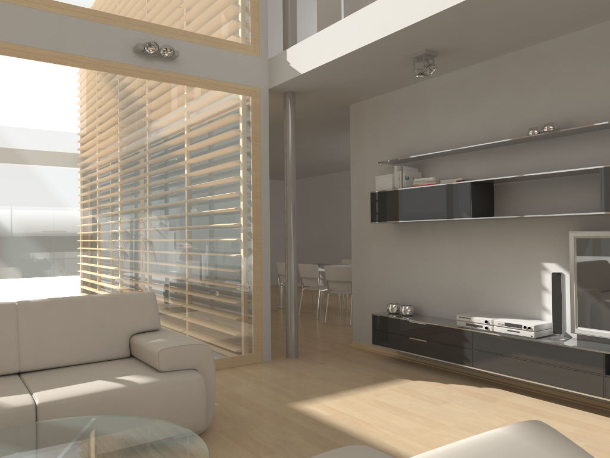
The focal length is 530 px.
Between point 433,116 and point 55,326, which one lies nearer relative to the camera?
point 55,326

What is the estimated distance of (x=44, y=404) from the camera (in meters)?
2.65

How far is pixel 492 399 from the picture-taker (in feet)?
12.9

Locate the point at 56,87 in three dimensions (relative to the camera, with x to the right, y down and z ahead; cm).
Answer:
(-195, -111, 415)

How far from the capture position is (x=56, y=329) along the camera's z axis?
3.31 metres

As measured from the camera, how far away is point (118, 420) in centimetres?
248

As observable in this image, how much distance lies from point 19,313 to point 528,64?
4062mm

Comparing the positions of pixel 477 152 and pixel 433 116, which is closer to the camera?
pixel 477 152

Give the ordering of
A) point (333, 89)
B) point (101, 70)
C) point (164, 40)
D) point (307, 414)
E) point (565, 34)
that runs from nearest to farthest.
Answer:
point (307, 414) → point (565, 34) → point (101, 70) → point (164, 40) → point (333, 89)

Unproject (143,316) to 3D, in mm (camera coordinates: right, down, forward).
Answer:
(-1108, 604, 3633)

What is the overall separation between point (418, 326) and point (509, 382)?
857 mm

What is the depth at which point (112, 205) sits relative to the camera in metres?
4.38

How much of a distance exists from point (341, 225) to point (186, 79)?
25.1 ft

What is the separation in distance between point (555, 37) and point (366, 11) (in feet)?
4.71

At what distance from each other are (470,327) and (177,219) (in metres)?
2.67

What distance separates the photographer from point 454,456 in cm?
90

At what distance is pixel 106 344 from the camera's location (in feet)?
11.3

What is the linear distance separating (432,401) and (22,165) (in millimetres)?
3549

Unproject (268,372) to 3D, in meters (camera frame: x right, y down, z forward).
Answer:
(-0.33, 1.30, 4.79)

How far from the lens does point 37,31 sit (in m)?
4.08

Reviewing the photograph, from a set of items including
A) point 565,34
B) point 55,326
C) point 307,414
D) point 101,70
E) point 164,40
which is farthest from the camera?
point 164,40

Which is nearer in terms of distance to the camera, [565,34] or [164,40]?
[565,34]

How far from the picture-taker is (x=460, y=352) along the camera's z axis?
4337mm
